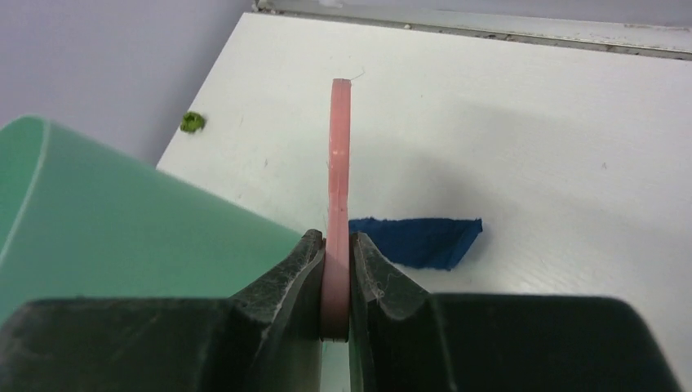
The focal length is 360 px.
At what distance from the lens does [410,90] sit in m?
0.388

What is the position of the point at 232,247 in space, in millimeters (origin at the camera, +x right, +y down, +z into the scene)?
(-77, 37, 248)

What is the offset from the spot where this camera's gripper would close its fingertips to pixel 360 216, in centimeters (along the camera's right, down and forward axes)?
(2.1, 0.4, 22.0)

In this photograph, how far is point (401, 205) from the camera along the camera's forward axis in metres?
0.347

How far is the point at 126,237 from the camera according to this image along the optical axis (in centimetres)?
18.8

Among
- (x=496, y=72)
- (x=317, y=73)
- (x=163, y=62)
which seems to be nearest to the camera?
(x=496, y=72)

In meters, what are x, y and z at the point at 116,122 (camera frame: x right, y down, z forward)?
(-0.423, -0.135, 0.653)

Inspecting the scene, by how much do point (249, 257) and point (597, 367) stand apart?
0.815 ft

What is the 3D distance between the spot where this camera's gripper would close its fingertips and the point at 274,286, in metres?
0.065

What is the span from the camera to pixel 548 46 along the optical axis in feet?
1.028

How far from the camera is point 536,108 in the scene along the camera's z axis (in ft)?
0.989

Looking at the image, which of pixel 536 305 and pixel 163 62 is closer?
pixel 536 305

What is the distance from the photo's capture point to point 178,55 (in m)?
0.677

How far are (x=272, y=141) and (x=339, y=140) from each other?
0.356 m

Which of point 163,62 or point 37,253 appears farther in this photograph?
point 163,62

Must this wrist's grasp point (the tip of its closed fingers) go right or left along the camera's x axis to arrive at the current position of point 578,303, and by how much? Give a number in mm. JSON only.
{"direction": "right", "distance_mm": 25}

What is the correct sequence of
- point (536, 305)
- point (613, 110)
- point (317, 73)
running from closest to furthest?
point (536, 305) < point (613, 110) < point (317, 73)

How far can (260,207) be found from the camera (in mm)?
466

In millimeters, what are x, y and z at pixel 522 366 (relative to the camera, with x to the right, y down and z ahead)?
(15, 14, 29)

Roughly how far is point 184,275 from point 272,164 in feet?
0.929

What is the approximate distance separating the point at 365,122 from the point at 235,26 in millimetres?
480

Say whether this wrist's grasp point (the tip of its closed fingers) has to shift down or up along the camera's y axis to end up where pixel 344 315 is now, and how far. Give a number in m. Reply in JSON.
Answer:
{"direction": "down", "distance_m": 0.020}

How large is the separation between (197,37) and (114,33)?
0.467 feet

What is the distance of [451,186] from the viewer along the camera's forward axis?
32.3 centimetres

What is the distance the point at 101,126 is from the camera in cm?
64.1

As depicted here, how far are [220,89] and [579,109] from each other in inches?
22.13

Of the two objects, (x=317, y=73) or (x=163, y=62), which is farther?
(x=163, y=62)
